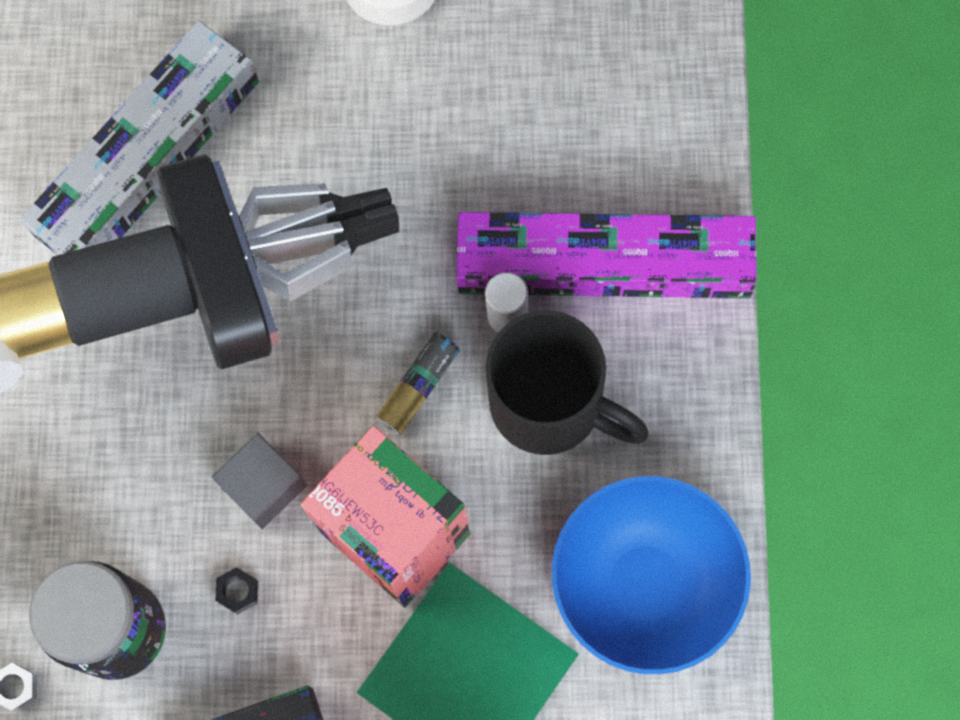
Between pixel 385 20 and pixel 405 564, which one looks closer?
pixel 405 564

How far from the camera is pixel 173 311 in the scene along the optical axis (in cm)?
110.4

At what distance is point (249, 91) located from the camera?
1.276m

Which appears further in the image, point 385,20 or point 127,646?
point 385,20

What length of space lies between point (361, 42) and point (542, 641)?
43.9 cm

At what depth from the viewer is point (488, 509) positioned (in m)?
1.200

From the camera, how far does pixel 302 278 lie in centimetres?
110.8

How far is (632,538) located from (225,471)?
26.8 centimetres

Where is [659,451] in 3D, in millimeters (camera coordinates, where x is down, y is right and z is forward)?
(61, 119, 1206)

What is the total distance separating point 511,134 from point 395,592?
1.136 ft

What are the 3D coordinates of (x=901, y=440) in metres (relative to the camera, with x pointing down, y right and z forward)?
(0.094, 0.493, 2.129)

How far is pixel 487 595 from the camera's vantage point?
1.183m

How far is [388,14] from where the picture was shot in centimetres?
126.7

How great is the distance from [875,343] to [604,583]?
1.064 m

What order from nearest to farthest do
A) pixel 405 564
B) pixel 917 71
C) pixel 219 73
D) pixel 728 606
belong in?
pixel 405 564
pixel 728 606
pixel 219 73
pixel 917 71

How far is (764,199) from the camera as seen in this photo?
2207 millimetres

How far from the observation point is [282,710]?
3.741 feet
